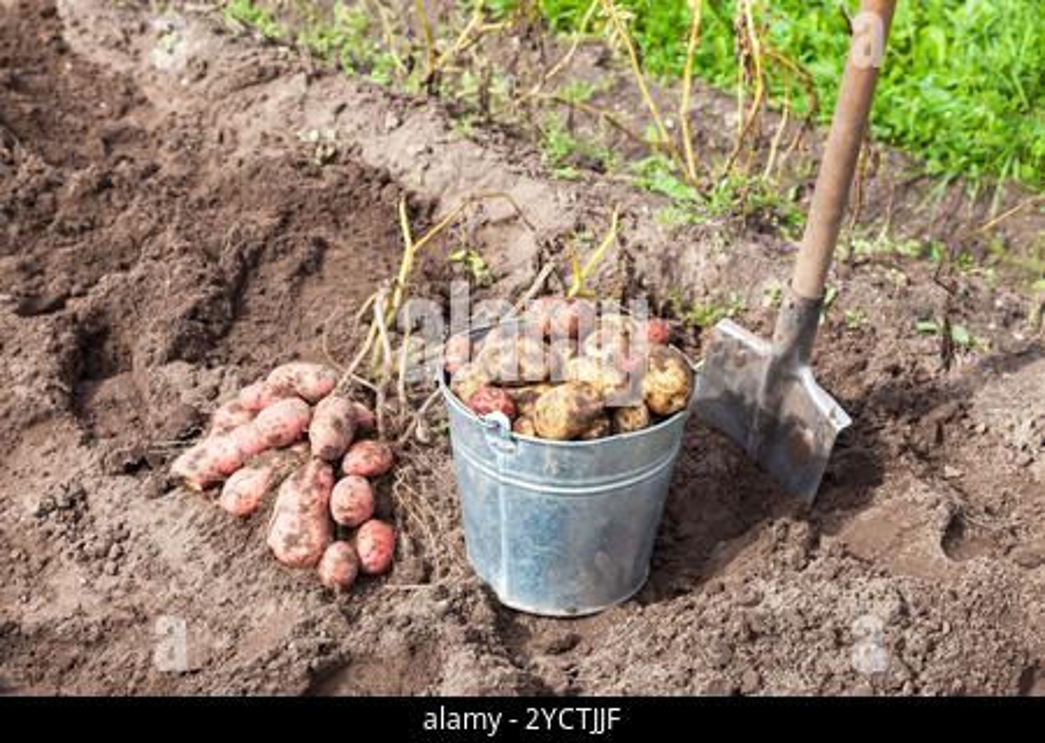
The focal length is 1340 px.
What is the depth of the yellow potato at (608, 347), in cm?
271.9
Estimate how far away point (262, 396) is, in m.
3.174
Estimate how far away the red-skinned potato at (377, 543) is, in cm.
295.7
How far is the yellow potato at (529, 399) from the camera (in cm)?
266.8
